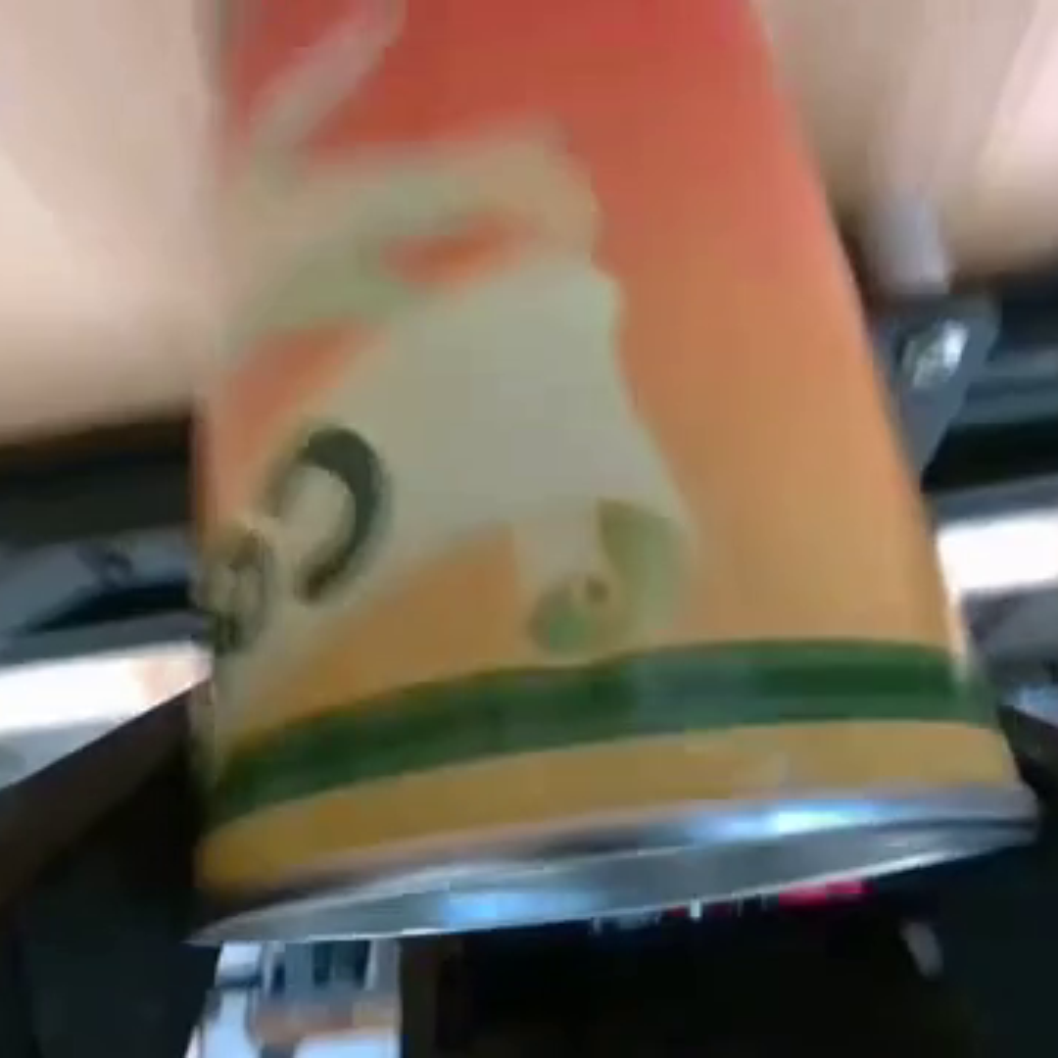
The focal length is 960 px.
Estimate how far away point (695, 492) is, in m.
0.066
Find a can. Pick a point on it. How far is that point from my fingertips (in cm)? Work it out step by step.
Where the fingertips would meet: pixel (586, 700), depth ~ 10.9 cm
Can: pixel (603, 700), depth ~ 6.0 cm
Ahead = object depth - fingertip depth = 6.0 - 10.9 = -4.9 cm
Right of the fingertips ~ -0.4 cm
Down from the fingertips ~ -0.8 cm
Total distance = sqrt(ahead**2 + right**2 + down**2) = sqrt((-4.9)**2 + (-0.4)**2 + (-0.8)**2) = 5.0 cm
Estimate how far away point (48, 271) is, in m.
0.135
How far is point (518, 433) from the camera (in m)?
0.068
